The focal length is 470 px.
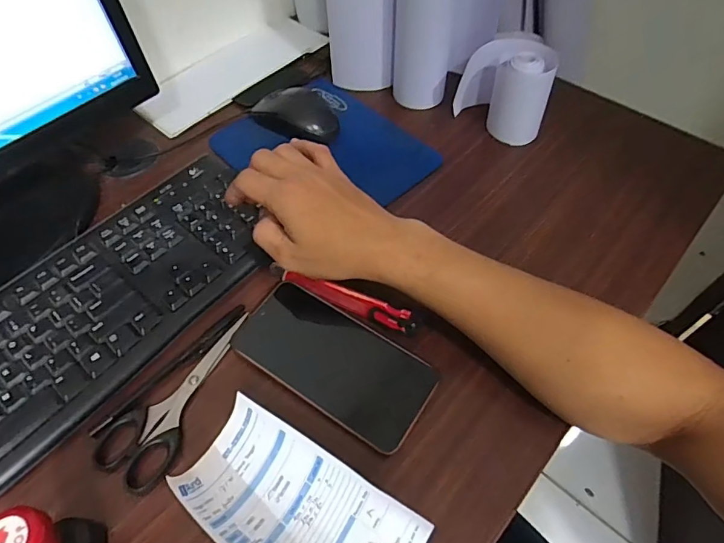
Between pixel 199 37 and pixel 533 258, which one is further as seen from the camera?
pixel 199 37

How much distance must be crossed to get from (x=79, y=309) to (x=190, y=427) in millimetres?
144

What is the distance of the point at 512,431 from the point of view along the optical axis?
0.363 metres

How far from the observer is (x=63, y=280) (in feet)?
1.376

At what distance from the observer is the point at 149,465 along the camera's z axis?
1.132 feet

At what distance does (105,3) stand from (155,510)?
1.336 ft

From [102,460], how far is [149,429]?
38mm

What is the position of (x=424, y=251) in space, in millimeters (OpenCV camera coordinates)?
(47, -15, 352)

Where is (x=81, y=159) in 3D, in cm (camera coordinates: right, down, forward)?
(-30.6, -12.2, 51.7)

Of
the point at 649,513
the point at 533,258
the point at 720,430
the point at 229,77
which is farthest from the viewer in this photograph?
the point at 649,513

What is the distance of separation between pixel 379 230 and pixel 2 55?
328 mm

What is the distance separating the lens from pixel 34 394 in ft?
1.185

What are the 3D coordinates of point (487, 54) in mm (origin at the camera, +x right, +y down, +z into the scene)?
(130, -227, 494)

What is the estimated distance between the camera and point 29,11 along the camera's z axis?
1.221ft

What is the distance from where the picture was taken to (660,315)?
1089mm

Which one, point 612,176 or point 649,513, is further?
point 649,513

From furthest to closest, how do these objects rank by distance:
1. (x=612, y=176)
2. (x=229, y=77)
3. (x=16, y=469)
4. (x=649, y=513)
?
(x=649, y=513), (x=229, y=77), (x=612, y=176), (x=16, y=469)

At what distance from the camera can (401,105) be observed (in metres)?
0.585

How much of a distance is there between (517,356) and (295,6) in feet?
1.931

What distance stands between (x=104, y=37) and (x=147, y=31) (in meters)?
0.168

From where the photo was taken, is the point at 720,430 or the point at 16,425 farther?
the point at 16,425

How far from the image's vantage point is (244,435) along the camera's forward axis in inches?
13.90

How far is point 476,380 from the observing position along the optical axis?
1.239 feet
